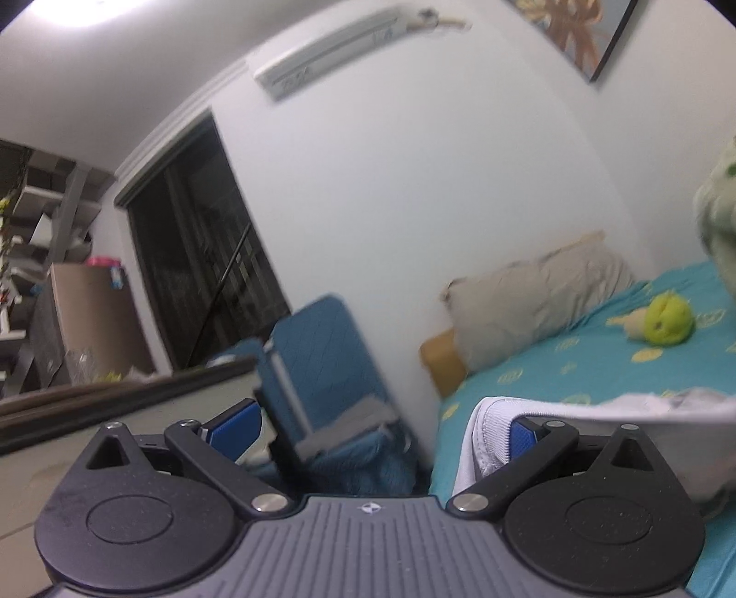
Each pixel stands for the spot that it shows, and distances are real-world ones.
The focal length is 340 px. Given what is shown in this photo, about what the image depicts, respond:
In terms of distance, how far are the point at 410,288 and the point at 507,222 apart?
0.481m

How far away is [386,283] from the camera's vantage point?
4.593ft

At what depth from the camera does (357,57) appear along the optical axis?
138.3cm

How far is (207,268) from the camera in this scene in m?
1.735

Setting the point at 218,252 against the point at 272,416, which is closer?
the point at 272,416

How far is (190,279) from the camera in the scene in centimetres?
177.1

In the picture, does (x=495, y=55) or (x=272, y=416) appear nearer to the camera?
(x=272, y=416)

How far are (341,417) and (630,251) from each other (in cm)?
139.8

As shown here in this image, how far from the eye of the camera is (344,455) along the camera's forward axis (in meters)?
0.974

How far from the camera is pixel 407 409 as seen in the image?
1.398 m

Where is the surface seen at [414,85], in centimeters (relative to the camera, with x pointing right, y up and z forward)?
(19.7, 110.8, 133.0)

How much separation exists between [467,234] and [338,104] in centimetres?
89.0

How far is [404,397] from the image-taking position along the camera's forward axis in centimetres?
139.9

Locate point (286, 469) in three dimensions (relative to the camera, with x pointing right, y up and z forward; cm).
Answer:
(-20.6, -35.4, 75.9)

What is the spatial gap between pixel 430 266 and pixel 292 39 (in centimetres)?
135.7

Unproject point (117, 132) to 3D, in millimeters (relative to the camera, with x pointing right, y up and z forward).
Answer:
(-1583, 1180, 1454)

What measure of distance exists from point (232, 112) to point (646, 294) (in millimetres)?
2105

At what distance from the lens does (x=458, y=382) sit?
46.62 inches

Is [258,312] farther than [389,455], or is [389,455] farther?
[258,312]

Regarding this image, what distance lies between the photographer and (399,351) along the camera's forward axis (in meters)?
1.396

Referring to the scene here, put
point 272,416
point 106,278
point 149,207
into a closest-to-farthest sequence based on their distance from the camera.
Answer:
point 272,416 < point 106,278 < point 149,207

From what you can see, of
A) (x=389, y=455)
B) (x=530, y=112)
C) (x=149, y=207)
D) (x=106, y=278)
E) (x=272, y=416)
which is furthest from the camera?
(x=149, y=207)

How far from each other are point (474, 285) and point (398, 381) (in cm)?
50.2
